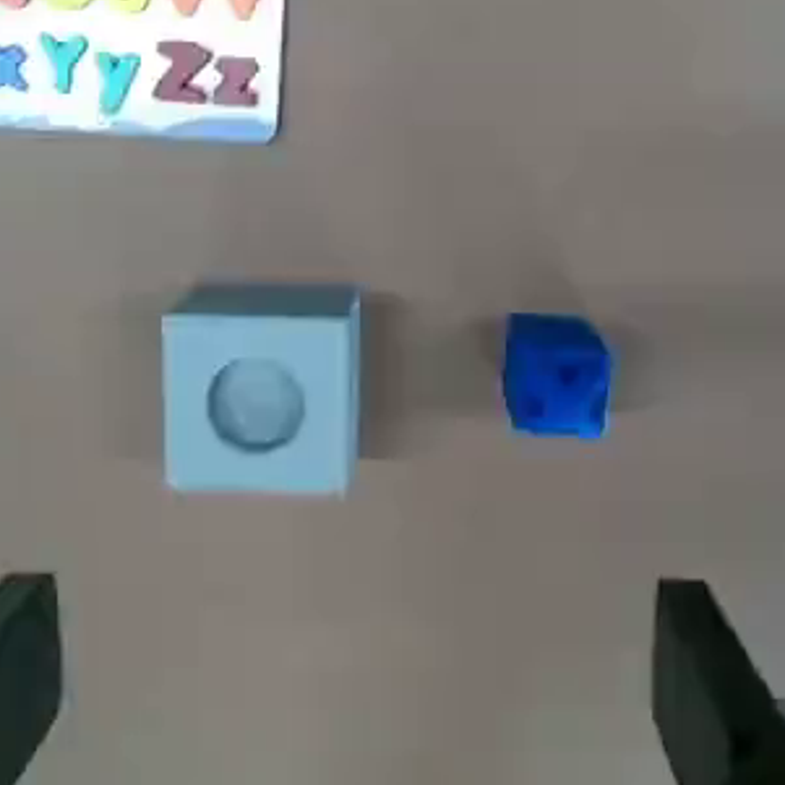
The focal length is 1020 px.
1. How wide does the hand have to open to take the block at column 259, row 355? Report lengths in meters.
Maybe 0.094 m.
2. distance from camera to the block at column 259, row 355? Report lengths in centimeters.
Approximately 49.1 cm.
